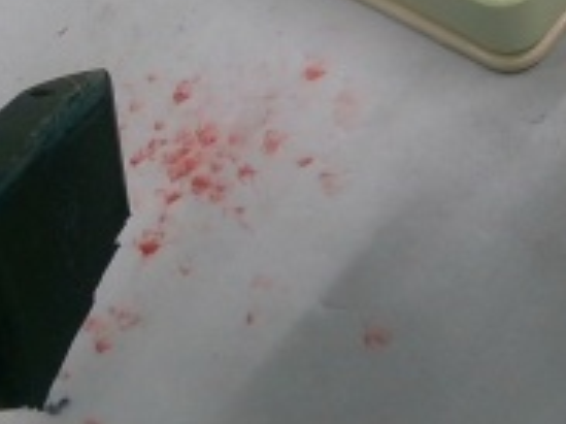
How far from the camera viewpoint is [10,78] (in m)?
0.18

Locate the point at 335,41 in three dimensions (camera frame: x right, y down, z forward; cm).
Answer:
(1.2, -3.7, 14.4)

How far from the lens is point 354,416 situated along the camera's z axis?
0.12 metres

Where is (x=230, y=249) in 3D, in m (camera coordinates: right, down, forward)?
(-0.010, 0.007, 0.135)

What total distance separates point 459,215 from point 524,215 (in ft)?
0.04

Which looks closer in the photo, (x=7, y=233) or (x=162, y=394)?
(x=7, y=233)

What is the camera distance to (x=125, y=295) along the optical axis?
0.14m

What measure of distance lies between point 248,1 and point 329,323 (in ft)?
0.26

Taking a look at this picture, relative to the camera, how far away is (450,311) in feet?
0.38

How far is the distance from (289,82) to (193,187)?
0.03m

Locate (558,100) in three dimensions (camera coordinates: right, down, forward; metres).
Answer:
(0.051, -0.021, 0.120)

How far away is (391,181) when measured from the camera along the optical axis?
127 mm

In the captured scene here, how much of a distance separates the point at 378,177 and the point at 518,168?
2.6 centimetres

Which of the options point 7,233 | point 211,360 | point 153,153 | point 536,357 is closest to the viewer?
point 7,233

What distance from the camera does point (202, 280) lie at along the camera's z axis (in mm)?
135

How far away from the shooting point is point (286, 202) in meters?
0.14

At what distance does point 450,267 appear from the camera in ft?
0.38

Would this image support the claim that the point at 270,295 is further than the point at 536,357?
Yes

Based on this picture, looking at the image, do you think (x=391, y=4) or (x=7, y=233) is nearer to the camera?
(x=7, y=233)

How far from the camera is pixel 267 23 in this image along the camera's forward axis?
154 millimetres

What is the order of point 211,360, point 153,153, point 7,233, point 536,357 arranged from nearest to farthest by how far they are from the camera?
point 7,233 < point 536,357 < point 211,360 < point 153,153

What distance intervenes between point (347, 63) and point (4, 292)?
0.292 ft

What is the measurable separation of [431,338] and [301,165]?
44 mm
